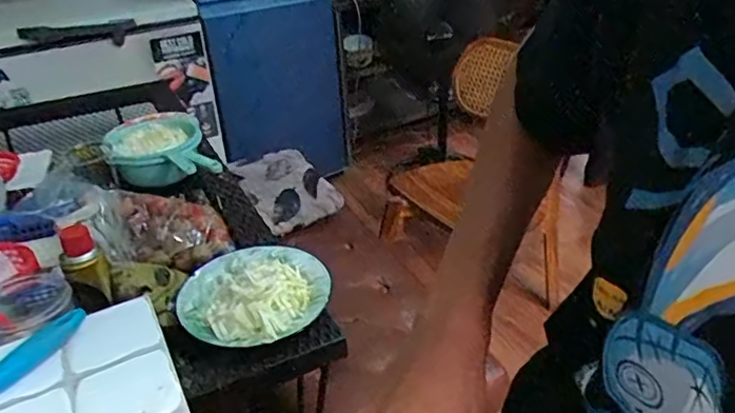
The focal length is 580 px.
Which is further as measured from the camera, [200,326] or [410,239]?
[410,239]

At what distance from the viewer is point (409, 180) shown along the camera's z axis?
5.813 ft

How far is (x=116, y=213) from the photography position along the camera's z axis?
86.4 centimetres

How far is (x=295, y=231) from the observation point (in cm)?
153.7

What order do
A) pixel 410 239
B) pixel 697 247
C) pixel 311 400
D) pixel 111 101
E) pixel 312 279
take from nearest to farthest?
1. pixel 697 247
2. pixel 312 279
3. pixel 311 400
4. pixel 111 101
5. pixel 410 239

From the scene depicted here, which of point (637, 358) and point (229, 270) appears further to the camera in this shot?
point (229, 270)

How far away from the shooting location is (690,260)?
0.235 meters

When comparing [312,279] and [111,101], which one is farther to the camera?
[111,101]

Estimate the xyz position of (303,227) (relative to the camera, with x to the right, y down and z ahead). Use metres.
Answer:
(-0.168, 0.054, 1.540)

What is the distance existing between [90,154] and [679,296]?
93.3 cm

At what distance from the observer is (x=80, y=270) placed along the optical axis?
70.4 centimetres

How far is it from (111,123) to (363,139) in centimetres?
145.6

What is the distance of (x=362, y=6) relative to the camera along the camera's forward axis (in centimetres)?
239.0

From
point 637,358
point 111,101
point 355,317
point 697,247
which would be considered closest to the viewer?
point 697,247

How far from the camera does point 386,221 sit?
1702mm

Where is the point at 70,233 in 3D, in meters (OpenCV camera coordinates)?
(-0.350, 0.032, 0.687)

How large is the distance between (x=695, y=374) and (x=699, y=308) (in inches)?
1.38

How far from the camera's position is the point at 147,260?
84.4 cm

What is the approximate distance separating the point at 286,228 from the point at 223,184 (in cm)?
38.7

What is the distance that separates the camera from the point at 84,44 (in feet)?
4.920

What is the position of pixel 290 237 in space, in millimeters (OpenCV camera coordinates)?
(-201, 81, 1516)

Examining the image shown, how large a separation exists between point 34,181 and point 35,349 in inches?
24.68

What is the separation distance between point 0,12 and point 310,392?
4.151 feet
